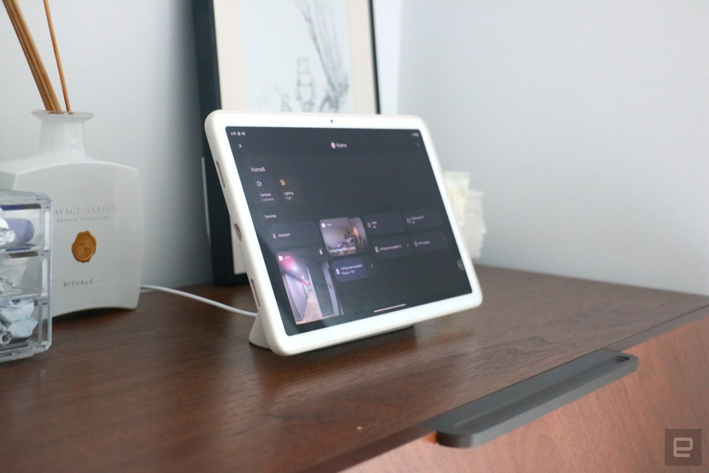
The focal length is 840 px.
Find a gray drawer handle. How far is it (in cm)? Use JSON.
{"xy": [528, 398], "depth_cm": 54.7}
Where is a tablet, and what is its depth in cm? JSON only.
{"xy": [339, 224], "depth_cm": 63.8}
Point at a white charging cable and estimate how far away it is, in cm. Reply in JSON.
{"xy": [198, 298], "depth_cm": 75.5}
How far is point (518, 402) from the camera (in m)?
0.539
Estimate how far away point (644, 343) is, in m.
0.652
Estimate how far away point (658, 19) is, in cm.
84.4
